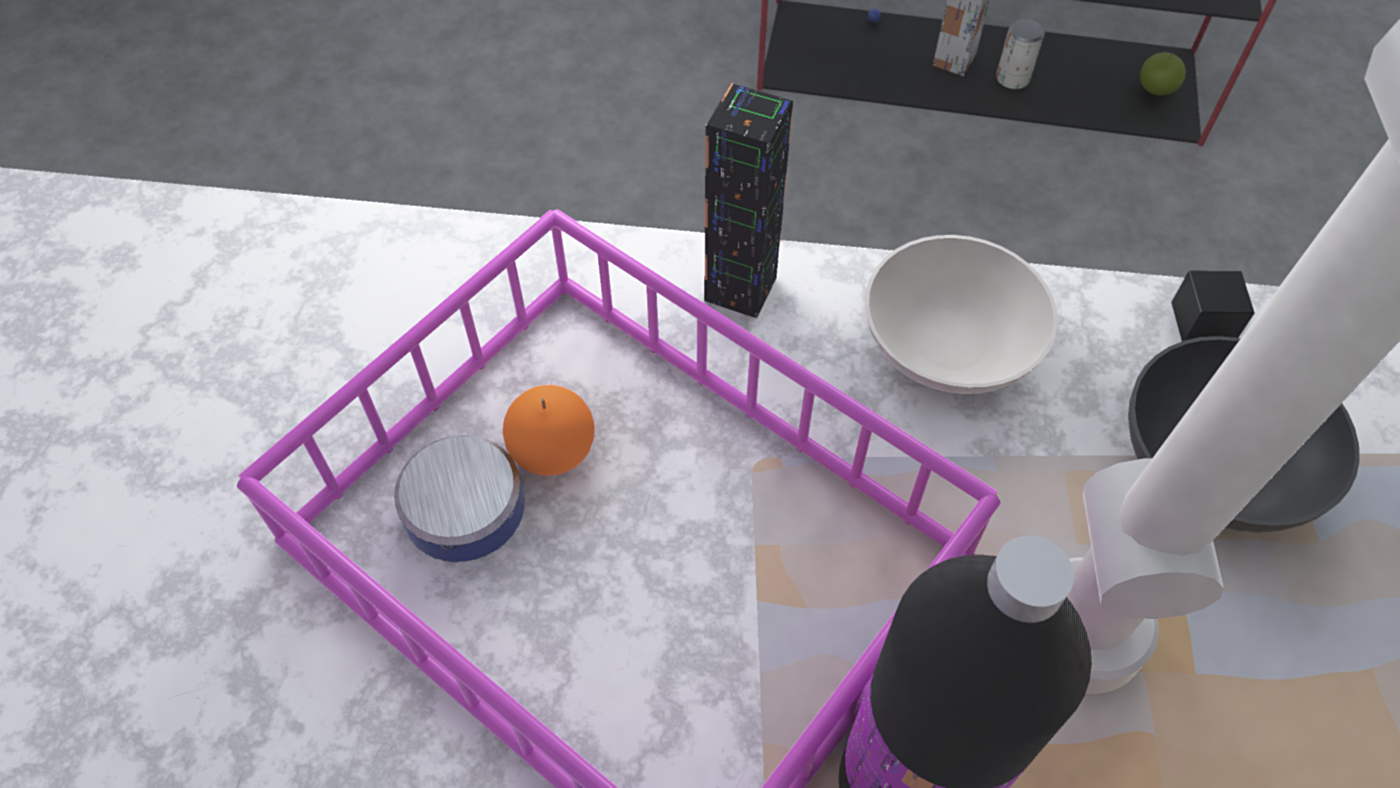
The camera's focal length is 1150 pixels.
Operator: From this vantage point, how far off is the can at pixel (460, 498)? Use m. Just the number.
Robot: 0.775
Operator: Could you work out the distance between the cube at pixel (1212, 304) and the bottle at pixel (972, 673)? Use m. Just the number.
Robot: 0.504
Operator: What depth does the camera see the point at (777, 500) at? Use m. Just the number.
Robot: 0.815
